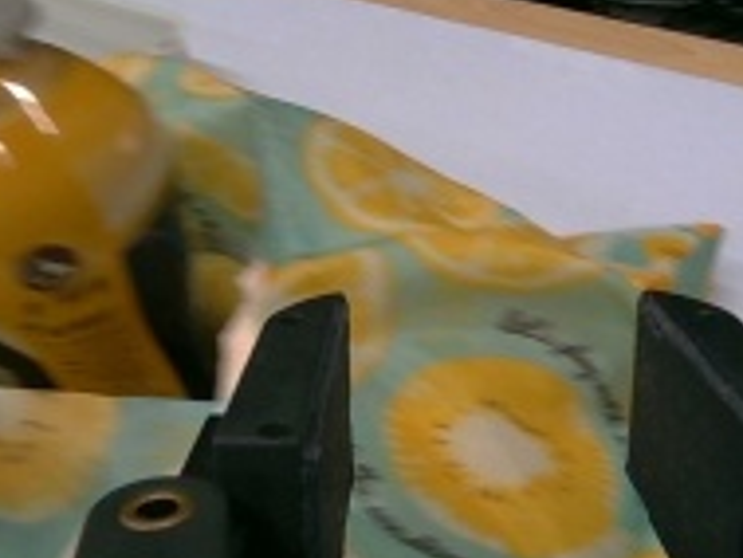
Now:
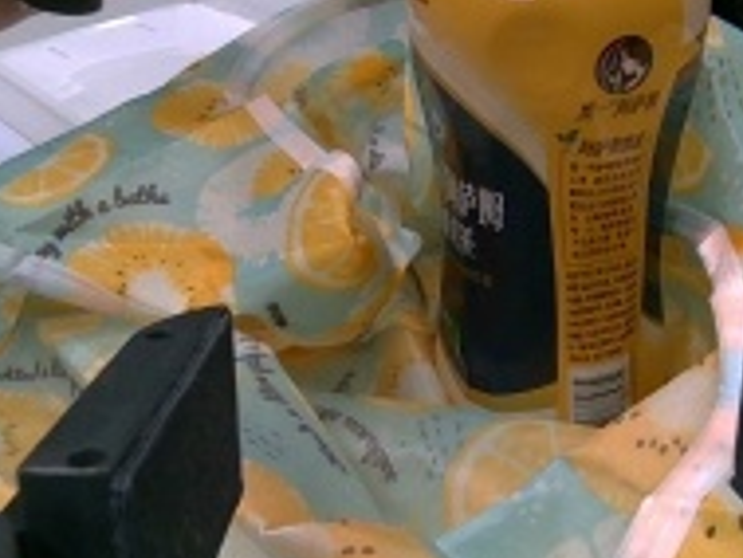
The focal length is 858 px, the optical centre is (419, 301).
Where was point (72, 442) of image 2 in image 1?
on the gripper
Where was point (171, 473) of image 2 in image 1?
on the gripper
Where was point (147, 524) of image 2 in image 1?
on the gripper
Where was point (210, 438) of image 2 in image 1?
on the gripper
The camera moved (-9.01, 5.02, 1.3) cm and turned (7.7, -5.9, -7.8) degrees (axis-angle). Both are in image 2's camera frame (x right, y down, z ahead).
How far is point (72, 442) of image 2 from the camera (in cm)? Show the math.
Same point in image 1: it moves with the camera, so can't triangulate
Depth ≈ 7.2 cm
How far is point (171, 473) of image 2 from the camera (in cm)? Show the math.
Same point in image 1: it moves with the camera, so can't triangulate
Depth ≈ 7.8 cm
